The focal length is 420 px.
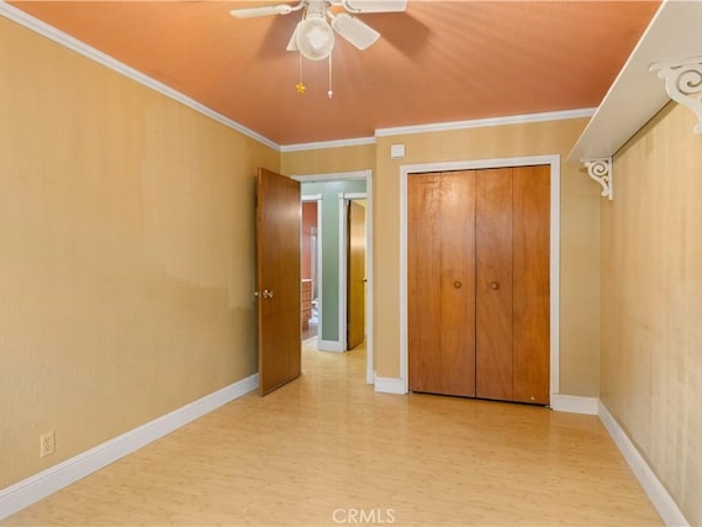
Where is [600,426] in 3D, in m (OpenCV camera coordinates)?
(1.78, 1.16, 3.02)

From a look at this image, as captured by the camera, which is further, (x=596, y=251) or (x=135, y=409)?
(x=596, y=251)

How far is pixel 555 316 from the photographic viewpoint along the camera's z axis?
3.36 meters

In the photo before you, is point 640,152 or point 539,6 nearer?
point 539,6

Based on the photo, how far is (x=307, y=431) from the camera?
2899 millimetres

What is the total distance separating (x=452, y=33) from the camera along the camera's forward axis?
214 centimetres

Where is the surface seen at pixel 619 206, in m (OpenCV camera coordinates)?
(1.74, -0.37, 2.75)

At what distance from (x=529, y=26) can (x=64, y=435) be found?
3.15 m

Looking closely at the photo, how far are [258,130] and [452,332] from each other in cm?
248

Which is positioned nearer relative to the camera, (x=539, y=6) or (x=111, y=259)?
(x=539, y=6)

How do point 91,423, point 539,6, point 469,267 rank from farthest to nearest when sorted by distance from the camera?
point 469,267, point 91,423, point 539,6

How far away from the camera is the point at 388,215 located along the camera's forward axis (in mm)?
3777

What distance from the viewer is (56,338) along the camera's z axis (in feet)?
6.93

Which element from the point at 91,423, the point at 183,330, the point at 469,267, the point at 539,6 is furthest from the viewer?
the point at 469,267

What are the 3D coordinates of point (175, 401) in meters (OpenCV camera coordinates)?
(-1.24, 0.97, 2.92)

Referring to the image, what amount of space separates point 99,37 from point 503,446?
3.33m

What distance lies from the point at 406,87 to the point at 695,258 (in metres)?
1.89

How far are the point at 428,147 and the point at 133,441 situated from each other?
3126mm

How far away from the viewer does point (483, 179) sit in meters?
3.54

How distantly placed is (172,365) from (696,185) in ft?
10.1

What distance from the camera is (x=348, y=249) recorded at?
5.54m

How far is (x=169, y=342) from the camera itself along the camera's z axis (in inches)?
113

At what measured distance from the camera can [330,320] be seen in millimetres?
5527
